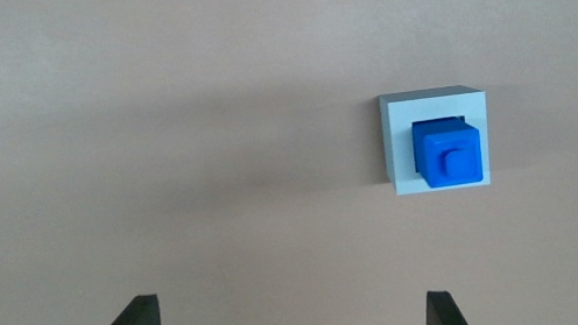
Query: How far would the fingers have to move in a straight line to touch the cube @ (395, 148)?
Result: About 286 mm
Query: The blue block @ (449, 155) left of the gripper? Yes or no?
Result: No
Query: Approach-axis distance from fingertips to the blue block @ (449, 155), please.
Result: About 208 mm
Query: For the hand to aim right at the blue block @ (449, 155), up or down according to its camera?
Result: Up
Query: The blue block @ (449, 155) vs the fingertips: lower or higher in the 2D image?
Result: Higher
